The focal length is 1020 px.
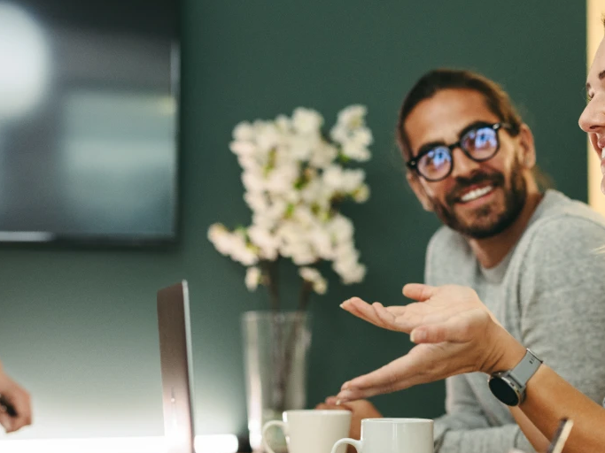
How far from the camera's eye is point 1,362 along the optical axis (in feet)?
9.06

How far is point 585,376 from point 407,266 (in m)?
1.16

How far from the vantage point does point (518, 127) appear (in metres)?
2.29

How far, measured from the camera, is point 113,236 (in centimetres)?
282

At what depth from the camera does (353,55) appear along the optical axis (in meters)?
3.00

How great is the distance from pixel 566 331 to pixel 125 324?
1393 millimetres

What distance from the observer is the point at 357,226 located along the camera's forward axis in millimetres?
2941

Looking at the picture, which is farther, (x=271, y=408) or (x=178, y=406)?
(x=271, y=408)

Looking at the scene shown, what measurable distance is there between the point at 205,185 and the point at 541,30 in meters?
1.12

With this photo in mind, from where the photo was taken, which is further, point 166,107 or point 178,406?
point 166,107

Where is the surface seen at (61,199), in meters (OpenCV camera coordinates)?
(-0.63, -0.07, 2.80)

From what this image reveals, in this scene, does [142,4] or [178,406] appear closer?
[178,406]

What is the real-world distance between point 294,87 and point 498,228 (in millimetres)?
984

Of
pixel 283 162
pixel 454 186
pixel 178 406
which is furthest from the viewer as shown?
pixel 283 162

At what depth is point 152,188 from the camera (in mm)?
2842

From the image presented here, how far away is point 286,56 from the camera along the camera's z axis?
2.97 m

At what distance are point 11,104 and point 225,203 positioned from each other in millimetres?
617

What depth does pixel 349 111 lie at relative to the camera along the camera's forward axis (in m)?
2.81

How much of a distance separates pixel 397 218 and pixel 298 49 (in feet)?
1.87

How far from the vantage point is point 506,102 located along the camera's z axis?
7.59 feet

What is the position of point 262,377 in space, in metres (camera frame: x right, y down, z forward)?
(-0.10, 0.38, 2.60)

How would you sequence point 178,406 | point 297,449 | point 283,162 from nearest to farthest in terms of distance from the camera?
1. point 178,406
2. point 297,449
3. point 283,162

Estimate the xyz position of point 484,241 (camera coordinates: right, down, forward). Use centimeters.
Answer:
(41, 4, 227)
